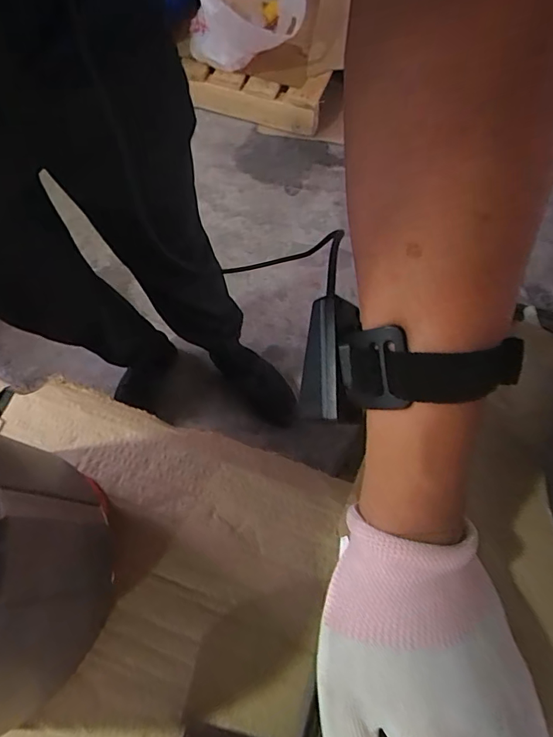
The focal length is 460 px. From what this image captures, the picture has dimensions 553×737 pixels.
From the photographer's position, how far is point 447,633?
198 millimetres

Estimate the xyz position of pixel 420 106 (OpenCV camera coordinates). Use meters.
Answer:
(0.055, -0.099, 0.175)

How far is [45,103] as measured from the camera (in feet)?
1.23

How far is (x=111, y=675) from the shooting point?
276 millimetres

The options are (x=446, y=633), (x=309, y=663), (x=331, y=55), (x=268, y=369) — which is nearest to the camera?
(x=446, y=633)

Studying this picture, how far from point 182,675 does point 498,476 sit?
8.71 inches

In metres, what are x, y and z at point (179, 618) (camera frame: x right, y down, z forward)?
(-0.060, 0.154, 0.284)

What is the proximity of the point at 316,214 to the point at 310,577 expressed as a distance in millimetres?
1236

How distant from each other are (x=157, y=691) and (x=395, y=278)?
0.885 ft

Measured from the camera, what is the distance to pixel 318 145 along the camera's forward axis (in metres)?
1.48

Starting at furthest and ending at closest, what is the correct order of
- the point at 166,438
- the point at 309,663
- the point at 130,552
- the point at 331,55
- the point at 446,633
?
the point at 331,55, the point at 166,438, the point at 130,552, the point at 309,663, the point at 446,633

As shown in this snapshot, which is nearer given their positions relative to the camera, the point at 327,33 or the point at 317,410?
the point at 317,410

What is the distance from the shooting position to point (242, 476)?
1.042 feet

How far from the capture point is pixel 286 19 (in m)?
1.34

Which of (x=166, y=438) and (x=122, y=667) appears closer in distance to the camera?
(x=122, y=667)

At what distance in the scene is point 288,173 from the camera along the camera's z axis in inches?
56.49

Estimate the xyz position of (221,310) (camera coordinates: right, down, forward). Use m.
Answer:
(-0.110, -0.115, 0.911)

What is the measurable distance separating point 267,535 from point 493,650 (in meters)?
0.14

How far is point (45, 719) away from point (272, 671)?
135 mm

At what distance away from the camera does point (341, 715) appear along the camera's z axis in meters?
0.20

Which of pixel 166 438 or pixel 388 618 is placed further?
pixel 166 438

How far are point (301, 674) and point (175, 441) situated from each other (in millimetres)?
166

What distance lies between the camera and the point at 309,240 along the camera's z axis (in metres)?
1.32
